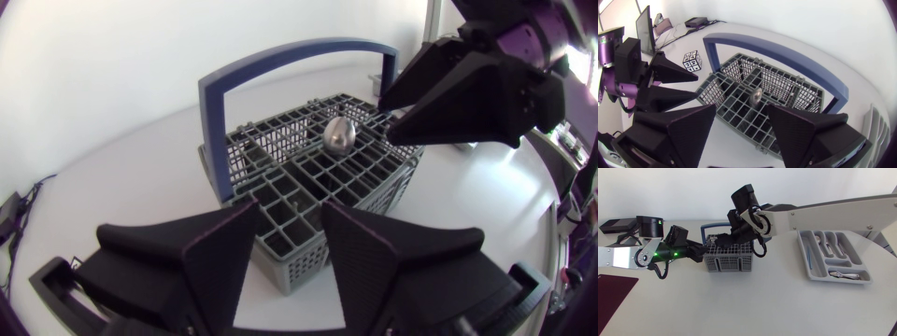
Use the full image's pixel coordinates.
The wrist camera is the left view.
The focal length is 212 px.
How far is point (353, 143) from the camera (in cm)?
18.6
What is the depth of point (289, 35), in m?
0.607
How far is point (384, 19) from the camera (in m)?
0.804
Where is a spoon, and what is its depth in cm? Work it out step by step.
Location: (337, 133)
Endpoints: (339, 117), (339, 155)
Span in pixels = 155 − 117 = 38 px
Actual span ≈ 3.4 cm
Depth = focal length × actual span / span in pixels = 212 × 3.4 / 38 = 19.0 cm
